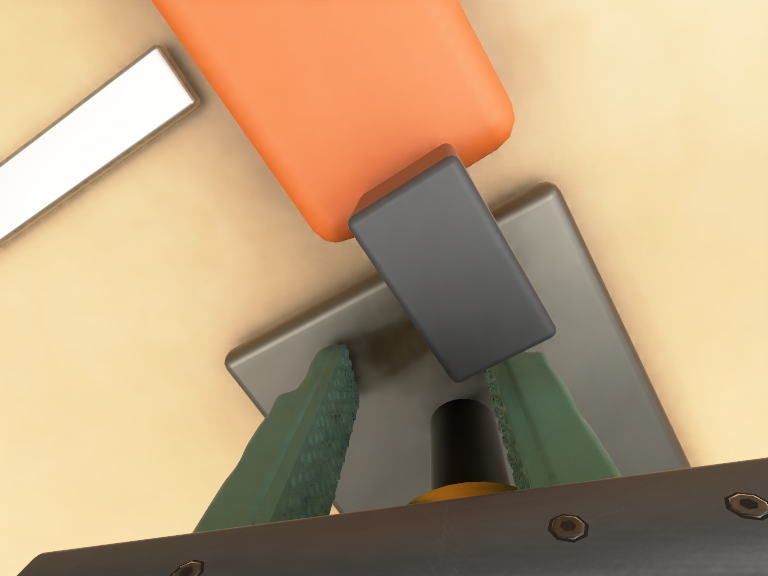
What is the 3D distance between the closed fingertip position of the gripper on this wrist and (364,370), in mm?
21

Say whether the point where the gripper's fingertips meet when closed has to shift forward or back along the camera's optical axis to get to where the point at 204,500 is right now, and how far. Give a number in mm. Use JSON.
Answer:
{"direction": "forward", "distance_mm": 56}

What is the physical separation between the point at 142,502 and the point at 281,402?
15.1 centimetres

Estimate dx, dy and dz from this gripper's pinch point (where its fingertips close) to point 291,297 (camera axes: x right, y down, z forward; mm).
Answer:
(-48, -23, 14)

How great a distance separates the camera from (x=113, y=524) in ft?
0.820

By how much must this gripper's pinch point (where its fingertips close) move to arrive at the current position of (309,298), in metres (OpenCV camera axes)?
(-0.041, -0.023, 0.013)

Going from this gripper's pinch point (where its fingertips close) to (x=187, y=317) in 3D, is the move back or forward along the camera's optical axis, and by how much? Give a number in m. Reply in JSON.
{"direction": "forward", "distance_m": 0.020}

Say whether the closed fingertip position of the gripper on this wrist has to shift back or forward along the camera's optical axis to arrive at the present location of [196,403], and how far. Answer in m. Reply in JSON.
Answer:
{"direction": "forward", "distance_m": 0.036}

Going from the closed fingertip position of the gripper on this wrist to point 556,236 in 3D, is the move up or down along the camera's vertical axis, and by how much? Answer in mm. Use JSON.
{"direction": "up", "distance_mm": 44}

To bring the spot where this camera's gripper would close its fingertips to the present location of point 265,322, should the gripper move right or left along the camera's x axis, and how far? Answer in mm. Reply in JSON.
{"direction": "left", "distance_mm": 60}

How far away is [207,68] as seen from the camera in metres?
0.117

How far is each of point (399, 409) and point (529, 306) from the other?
4.06 inches

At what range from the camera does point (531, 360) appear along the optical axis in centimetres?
13.5

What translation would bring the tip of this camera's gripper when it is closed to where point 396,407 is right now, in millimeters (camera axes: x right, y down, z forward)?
(-7, 19, 11)

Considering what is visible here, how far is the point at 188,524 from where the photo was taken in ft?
0.808

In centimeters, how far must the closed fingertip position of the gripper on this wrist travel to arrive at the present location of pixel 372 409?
2.9

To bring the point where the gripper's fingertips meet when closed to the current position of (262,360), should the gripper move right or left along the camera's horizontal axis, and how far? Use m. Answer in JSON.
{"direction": "left", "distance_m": 0.058}

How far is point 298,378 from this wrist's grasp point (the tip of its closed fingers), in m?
0.046

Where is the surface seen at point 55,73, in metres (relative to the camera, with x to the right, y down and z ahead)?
(-0.112, -0.073, 0.172)

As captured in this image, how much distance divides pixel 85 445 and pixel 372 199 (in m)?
0.207
